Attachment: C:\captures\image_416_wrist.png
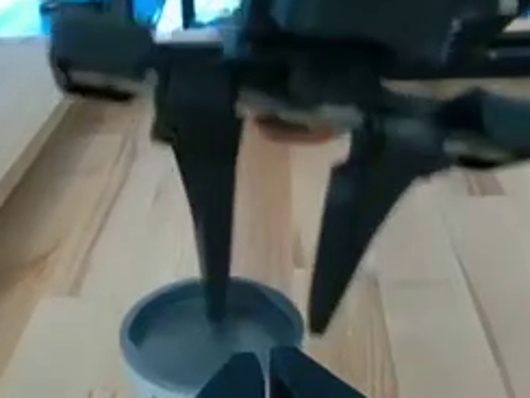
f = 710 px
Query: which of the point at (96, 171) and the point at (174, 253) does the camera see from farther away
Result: The point at (96, 171).
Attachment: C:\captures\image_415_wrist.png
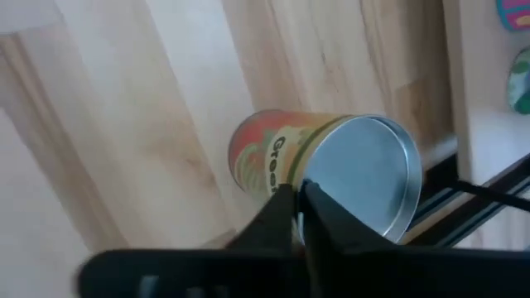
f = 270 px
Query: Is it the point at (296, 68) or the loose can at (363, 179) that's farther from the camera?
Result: The point at (296, 68) is the more distant one.
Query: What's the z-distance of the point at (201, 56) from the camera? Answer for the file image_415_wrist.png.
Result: About 17.0 centimeters from the camera.
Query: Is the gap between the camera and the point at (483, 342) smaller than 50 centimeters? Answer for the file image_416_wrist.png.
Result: Yes
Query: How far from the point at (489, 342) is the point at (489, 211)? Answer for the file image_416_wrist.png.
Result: Estimated: 12.2 centimeters.
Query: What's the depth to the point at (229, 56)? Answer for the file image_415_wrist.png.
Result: Depth: 17.6 centimeters.
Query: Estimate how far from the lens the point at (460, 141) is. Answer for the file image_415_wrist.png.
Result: That's 23.0 centimeters.
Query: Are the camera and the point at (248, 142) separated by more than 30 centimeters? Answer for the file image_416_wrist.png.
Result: Yes
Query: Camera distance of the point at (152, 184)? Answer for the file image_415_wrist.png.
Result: Its depth is about 17.0 centimeters.
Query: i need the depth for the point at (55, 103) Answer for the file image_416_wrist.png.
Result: Looks like 48.1 centimeters.
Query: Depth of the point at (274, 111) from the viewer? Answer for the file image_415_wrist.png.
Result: About 17.9 centimeters from the camera.
